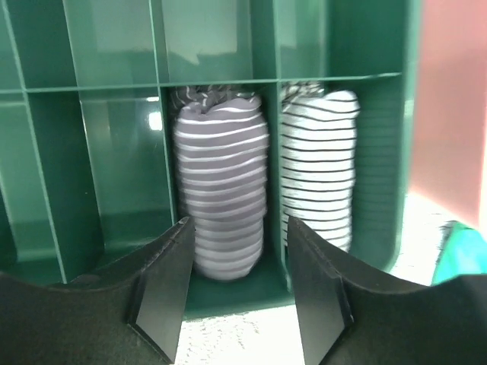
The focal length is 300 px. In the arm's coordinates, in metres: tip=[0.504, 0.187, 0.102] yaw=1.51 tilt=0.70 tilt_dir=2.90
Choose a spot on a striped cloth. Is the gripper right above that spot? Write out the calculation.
Striped cloth: pixel (221, 138)
Going straight down, the gripper lands at: (236, 213)
Error right in the image: about -0.009 m
Error up in the image: about 0.043 m
Image right, in the arm's axes = (cos(yaw), sin(yaw)) = (cos(1.51), sin(1.51)) = (0.061, 0.998)
Image up, in the arm's axes = (-sin(yaw), cos(yaw)) = (-0.998, 0.061)
Move = error right * image right + error up * image up = -0.009 * (0.061, 0.998) + 0.043 * (-0.998, 0.061) = (-0.043, -0.006) m
Goal = tip + move = (0.504, 0.187) + (-0.043, -0.006) = (0.461, 0.181) m
Distance to move = sqrt((-0.043)^2 + (-0.006)^2) = 0.043 m
Lined up (within 0.02 m)? 0.043 >= 0.02, so no
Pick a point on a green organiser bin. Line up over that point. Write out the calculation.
Green organiser bin: pixel (90, 68)
Going straight down, the gripper lands at: (236, 213)
Error right in the image: about -0.087 m
Error up in the image: about 0.086 m
Image right, in the arm's axes = (cos(yaw), sin(yaw)) = (cos(1.51), sin(1.51)) = (0.061, 0.998)
Image up, in the arm's axes = (-sin(yaw), cos(yaw)) = (-0.998, 0.061)
Move = error right * image right + error up * image up = -0.087 * (0.061, 0.998) + 0.086 * (-0.998, 0.061) = (-0.091, -0.082) m
Goal = tip + move = (0.504, 0.187) + (-0.091, -0.082) = (0.413, 0.105) m
Distance to move = sqrt((-0.091)^2 + (-0.082)^2) = 0.122 m
Lined up to begin with (within 0.02 m)? 0.122 >= 0.02, so no
